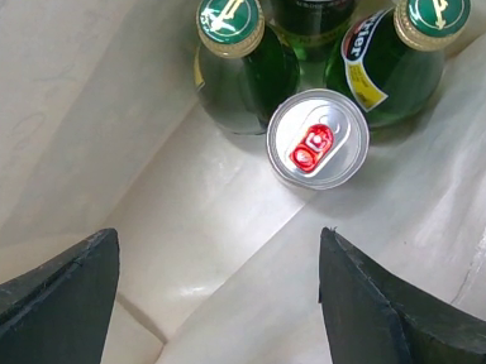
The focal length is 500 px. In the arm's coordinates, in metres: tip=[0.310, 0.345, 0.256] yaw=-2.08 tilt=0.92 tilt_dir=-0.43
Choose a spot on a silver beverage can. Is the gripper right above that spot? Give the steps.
Silver beverage can: at (318, 135)
Spot straight below the gripper: (262, 217)
Error right in the picture ≈ 0.036 m
Error up in the picture ≈ 0.046 m
Picture right, in the arm's axes = (cos(yaw), sin(yaw)) = (cos(-2.08), sin(-2.08)) = (-0.487, -0.873)
Picture up, in the arm's axes = (-sin(yaw), cos(yaw)) = (0.873, -0.487)
Move = error right × picture right + error up × picture up = 0.036 × (-0.487, -0.873) + 0.046 × (0.873, -0.487) = (0.023, -0.054) m
Goal = tip + move = (0.310, 0.345) + (0.023, -0.054) = (0.333, 0.291) m
Distance to move = √(0.023² + (-0.054)²) = 0.059 m
Lined up (within 0.02 m)? 0.059 ≥ 0.02, so no
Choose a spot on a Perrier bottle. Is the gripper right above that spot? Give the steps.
Perrier bottle: at (247, 72)
Spot straight below the gripper: (262, 217)
Error right in the picture ≈ 0.001 m
Error up in the picture ≈ 0.077 m
Picture right, in the arm's axes = (cos(yaw), sin(yaw)) = (cos(-2.08), sin(-2.08)) = (-0.487, -0.873)
Picture up, in the arm's axes = (-sin(yaw), cos(yaw)) = (0.873, -0.487)
Move = error right × picture right + error up × picture up = 0.001 × (-0.487, -0.873) + 0.077 × (0.873, -0.487) = (0.067, -0.038) m
Goal = tip + move = (0.310, 0.345) + (0.067, -0.038) = (0.377, 0.307) m
Distance to move = √(0.067² + (-0.038)²) = 0.077 m
Lined up (within 0.02 m)? 0.077 ≥ 0.02, so no
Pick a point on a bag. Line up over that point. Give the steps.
Bag: at (28, 120)
Spot straight below the gripper: (262, 217)
Error right in the picture ≈ -0.092 m
Error up in the picture ≈ 0.047 m
Picture right, in the arm's axes = (cos(yaw), sin(yaw)) = (cos(-2.08), sin(-2.08)) = (-0.487, -0.873)
Picture up, in the arm's axes = (-sin(yaw), cos(yaw)) = (0.873, -0.487)
Move = error right × picture right + error up × picture up = -0.092 × (-0.487, -0.873) + 0.047 × (0.873, -0.487) = (0.086, 0.057) m
Goal = tip + move = (0.310, 0.345) + (0.086, 0.057) = (0.396, 0.402) m
Distance to move = √(0.086² + 0.057²) = 0.103 m
Lined up already (within 0.02 m)? 0.103 ≥ 0.02, so no
